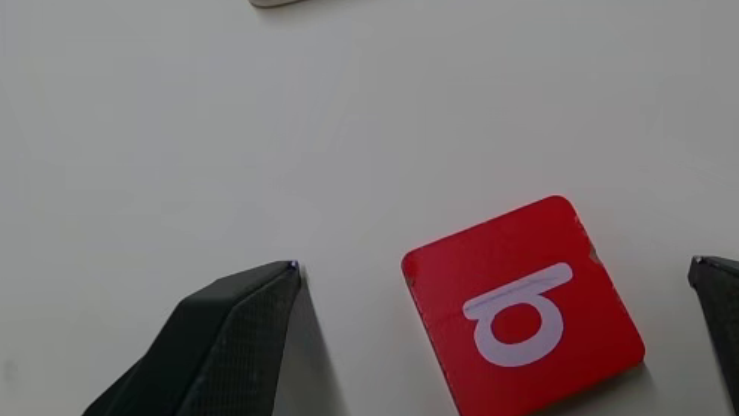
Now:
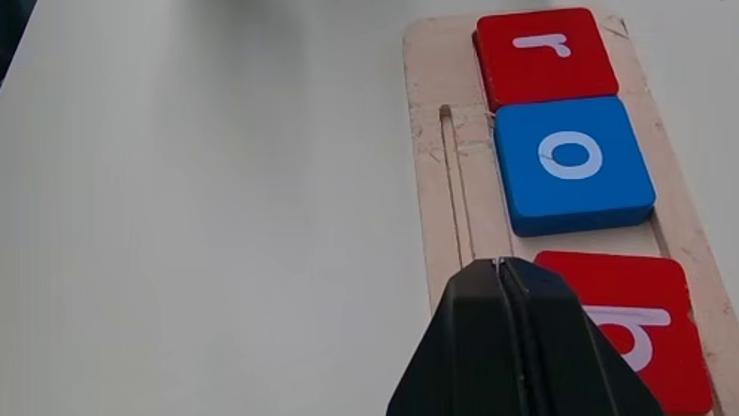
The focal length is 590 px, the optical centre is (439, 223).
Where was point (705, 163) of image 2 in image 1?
out of view
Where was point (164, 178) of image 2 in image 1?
out of view
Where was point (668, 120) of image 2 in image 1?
out of view
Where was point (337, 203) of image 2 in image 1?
out of view
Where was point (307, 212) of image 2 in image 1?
out of view
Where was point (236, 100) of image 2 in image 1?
out of view
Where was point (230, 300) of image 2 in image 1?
out of view
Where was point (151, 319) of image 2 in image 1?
out of view
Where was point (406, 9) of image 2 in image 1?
out of view
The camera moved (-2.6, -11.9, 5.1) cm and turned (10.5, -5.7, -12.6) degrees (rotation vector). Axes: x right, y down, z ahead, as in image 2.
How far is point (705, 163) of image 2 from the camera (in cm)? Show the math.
In image 1: out of view, so can't triangulate
Estimated depth ≈ 14.5 cm
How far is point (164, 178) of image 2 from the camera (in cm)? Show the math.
In image 1: out of view, so can't triangulate
Estimated depth ≈ 14.6 cm
